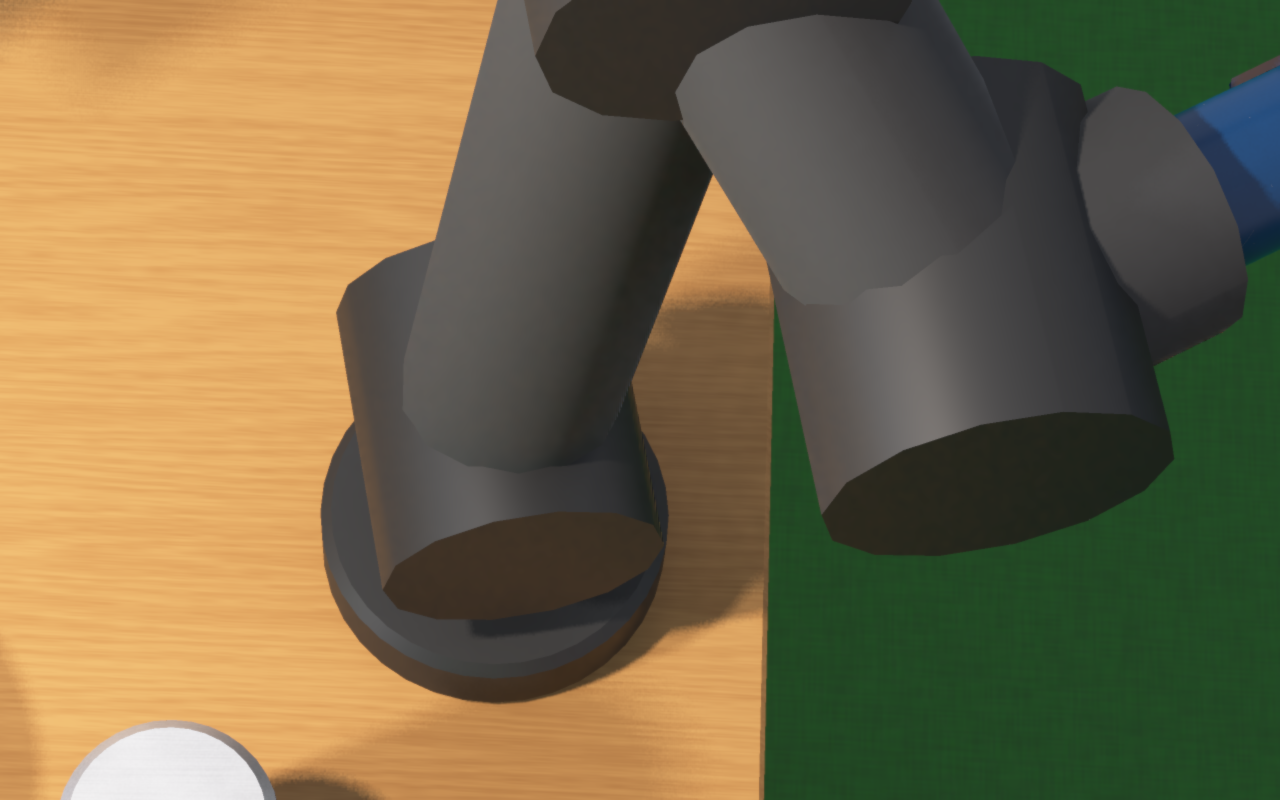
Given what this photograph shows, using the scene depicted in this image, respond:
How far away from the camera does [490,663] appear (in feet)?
4.461

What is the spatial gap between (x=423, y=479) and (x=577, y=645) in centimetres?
12.9

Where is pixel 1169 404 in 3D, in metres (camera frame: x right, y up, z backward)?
(0.333, -0.003, -2.377)

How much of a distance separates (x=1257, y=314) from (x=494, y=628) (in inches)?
44.84

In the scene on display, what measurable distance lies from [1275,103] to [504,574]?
1.186 ft

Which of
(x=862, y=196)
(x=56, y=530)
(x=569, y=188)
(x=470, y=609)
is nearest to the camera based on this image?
(x=862, y=196)

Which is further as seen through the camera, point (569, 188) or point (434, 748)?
point (434, 748)

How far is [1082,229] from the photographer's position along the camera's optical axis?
1006 millimetres

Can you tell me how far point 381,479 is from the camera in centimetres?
128.0

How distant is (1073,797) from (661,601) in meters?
0.913

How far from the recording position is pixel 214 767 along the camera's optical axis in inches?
49.66

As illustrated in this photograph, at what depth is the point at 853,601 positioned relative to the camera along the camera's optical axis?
2314mm

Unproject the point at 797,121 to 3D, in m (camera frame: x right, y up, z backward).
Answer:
(0.041, 0.072, -0.974)

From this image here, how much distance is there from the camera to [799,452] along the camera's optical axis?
235.2 centimetres

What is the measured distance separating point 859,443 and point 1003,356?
4.5 cm

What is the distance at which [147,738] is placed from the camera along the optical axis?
1.264 m

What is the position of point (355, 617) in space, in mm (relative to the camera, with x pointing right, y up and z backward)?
(-103, -79, -1374)

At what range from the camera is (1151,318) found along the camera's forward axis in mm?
1021

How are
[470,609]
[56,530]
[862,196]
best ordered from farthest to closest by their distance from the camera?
1. [56,530]
2. [470,609]
3. [862,196]

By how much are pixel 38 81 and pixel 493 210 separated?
42.4cm

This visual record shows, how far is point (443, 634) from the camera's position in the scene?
1.363 meters

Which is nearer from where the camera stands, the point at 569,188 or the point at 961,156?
the point at 961,156

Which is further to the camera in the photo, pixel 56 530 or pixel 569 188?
pixel 56 530
